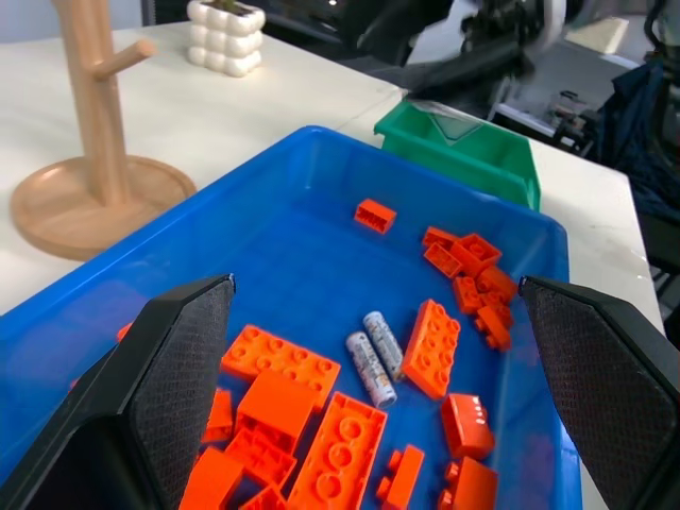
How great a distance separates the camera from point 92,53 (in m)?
0.244

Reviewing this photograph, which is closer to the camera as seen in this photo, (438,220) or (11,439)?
(11,439)

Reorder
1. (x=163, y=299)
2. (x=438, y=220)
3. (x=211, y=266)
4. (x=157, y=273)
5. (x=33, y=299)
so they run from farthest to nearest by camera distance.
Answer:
(x=438, y=220), (x=211, y=266), (x=157, y=273), (x=33, y=299), (x=163, y=299)

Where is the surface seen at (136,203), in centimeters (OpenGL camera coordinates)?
(-15.9, 4.2, -32.1)

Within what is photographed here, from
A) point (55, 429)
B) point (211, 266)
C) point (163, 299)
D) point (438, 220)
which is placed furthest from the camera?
point (438, 220)

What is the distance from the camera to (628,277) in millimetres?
425

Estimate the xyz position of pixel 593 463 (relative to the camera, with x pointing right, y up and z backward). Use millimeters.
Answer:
(45, -37, -73)

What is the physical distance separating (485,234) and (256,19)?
480 mm

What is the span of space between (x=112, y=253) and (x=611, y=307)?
0.202 metres

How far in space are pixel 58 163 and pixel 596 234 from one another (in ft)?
1.841

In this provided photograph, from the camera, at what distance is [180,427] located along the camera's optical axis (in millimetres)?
69

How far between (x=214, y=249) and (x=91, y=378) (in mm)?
222

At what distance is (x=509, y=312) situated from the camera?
0.300 metres

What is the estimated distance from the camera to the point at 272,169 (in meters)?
0.314

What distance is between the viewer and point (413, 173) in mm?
354

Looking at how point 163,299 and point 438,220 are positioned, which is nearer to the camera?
point 163,299

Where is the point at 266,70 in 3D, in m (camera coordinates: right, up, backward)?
(-0.119, 0.300, -0.663)

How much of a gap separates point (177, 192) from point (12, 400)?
0.675 ft

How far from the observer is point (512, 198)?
0.349m

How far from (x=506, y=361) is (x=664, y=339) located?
0.720 ft

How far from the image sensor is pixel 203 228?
0.838ft

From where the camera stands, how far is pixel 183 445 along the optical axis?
0.227 ft
